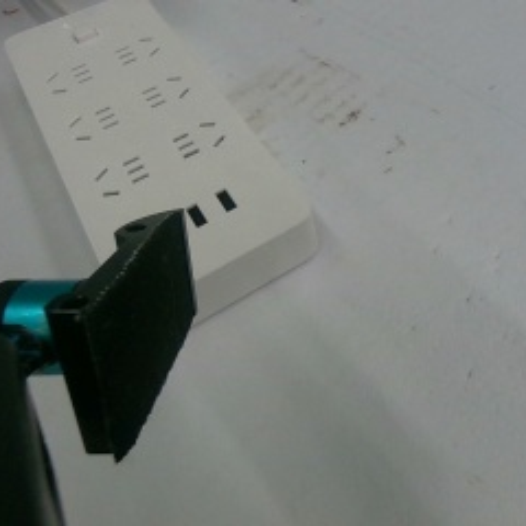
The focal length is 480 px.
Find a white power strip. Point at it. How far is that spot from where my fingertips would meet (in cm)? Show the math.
Where the fingertips would meet: at (370, 290), depth ≈ 11.2 cm
White power strip: at (156, 150), depth ≈ 22.1 cm
Ahead = object depth − fingertip depth = 22.1 − 11.2 = 10.9 cm
Right of the fingertips ≈ -9.1 cm
Down from the fingertips ≈ -5.9 cm
Total distance = √(ahead² + right² + down²) = √(10.9² + (-9.1)² + (-5.9)²) = 15.4 cm
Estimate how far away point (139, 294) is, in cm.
8.6
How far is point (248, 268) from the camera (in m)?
0.20
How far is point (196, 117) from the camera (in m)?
0.23
